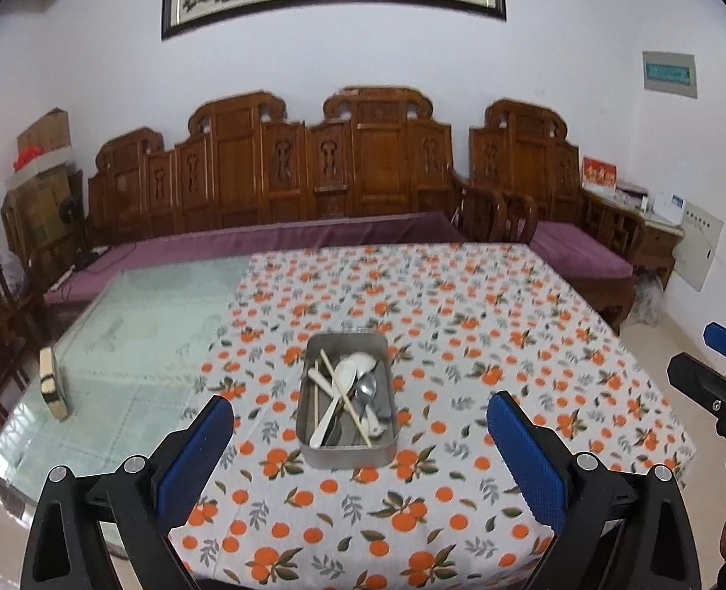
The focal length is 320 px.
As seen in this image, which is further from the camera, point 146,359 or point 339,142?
point 339,142

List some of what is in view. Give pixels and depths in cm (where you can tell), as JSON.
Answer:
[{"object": "glass-topped table", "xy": [146, 318]}, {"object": "small block", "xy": [53, 388]}, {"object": "rectangular metal tray", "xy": [310, 454], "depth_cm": 33.3}, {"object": "orange-print tablecloth", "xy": [465, 349], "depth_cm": 53.1}]

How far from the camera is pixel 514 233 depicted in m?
1.10

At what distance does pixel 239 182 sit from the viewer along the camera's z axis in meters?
1.42

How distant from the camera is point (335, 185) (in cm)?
144.4

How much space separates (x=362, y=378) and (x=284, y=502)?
0.21 meters

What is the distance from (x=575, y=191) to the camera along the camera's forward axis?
4.740 feet

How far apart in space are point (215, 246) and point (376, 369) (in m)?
1.06

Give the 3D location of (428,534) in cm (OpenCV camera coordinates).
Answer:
(7.3, 26.2, 27.0)

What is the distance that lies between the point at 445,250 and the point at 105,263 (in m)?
1.60

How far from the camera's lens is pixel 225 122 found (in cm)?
130.4

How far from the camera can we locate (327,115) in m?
1.34

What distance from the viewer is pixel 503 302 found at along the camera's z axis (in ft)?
2.15

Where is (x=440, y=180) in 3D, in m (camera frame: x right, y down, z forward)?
(0.379, -0.564, 1.450)

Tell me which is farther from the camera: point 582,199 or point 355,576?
point 582,199

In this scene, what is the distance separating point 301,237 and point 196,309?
0.69 metres

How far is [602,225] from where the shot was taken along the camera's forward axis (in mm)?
1269

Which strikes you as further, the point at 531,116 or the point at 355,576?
the point at 531,116
